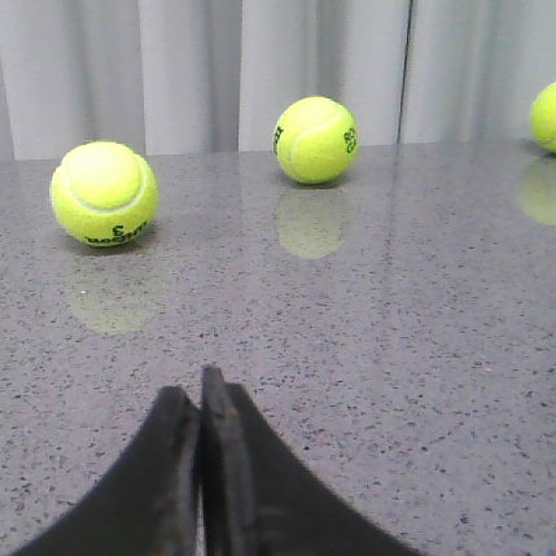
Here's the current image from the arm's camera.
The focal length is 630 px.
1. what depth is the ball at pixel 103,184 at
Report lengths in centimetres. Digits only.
40.4
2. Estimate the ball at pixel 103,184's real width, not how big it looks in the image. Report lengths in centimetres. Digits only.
6.8
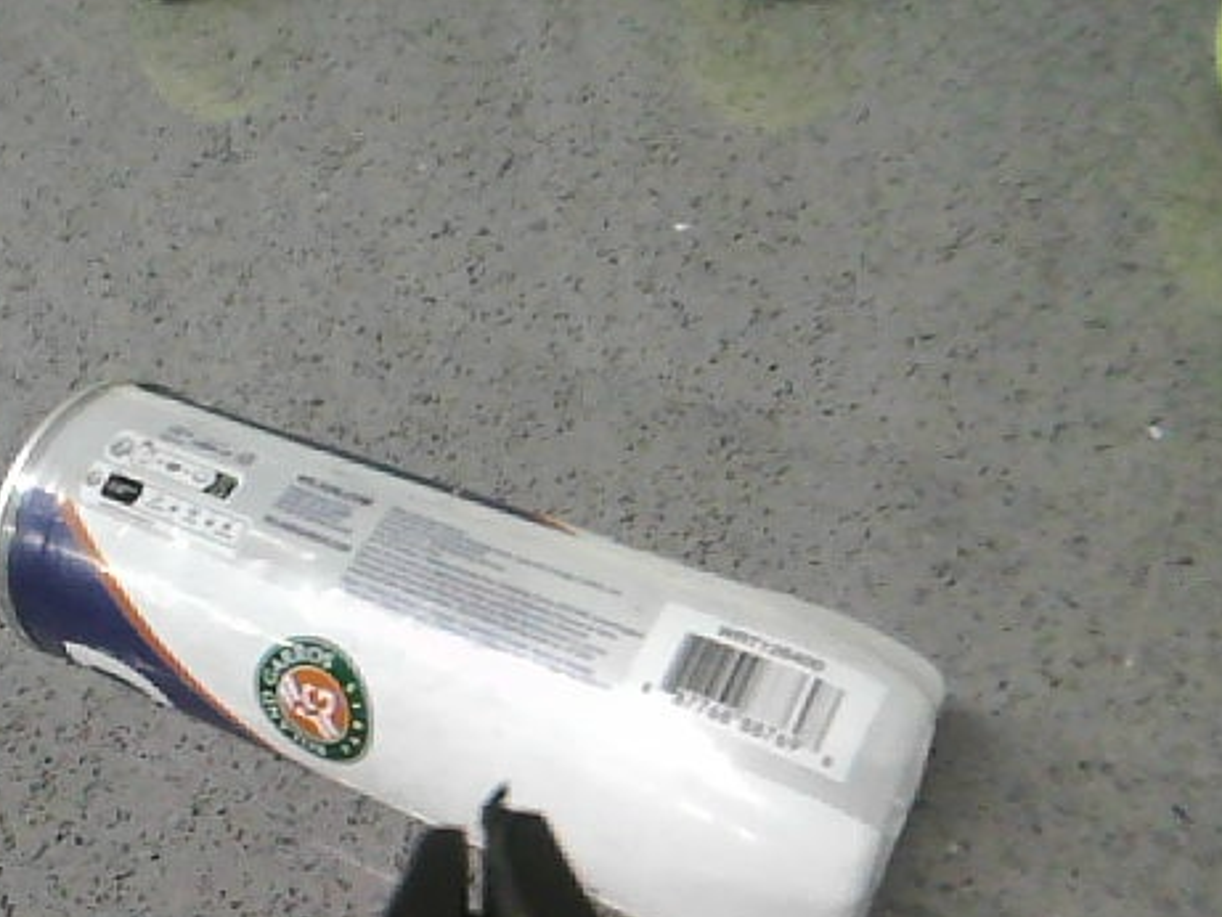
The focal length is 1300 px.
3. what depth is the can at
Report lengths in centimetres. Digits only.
26.2
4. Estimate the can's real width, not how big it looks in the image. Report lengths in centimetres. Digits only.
6.9
